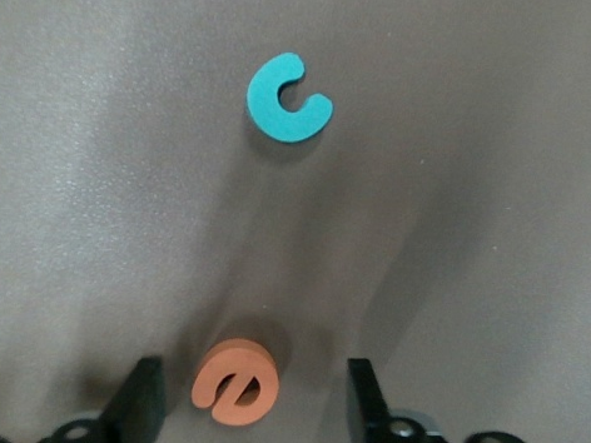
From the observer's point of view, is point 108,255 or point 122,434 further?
point 108,255

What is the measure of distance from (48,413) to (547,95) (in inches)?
7.33

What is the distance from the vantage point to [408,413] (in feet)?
0.55

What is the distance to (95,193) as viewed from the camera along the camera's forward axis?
14.0 cm

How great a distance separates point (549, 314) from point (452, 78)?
0.286 feet

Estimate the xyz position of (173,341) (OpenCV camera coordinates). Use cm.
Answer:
(-3.8, 3.7, 15.1)

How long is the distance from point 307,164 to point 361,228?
0.03 m

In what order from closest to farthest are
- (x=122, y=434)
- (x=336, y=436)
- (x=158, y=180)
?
1. (x=122, y=434)
2. (x=158, y=180)
3. (x=336, y=436)

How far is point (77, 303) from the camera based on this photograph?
0.474 feet

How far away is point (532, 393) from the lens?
0.17 metres

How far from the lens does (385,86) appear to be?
14.8 cm

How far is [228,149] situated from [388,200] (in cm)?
5.2

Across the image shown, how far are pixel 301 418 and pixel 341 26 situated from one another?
0.409ft

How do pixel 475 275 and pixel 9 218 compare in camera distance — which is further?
pixel 475 275

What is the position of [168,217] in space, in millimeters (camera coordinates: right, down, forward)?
(-38, -1, 145)

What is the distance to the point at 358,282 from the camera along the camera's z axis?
156 millimetres

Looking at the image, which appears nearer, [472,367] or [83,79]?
[83,79]

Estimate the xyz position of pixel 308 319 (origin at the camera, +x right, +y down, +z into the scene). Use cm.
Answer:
(0.4, 3.1, 15.6)

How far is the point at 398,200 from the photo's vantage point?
0.15 metres

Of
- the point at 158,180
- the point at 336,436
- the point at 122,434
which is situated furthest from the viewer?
the point at 336,436

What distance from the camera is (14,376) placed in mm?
145

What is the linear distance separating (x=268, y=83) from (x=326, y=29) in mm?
26

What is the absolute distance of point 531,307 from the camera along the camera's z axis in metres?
0.17
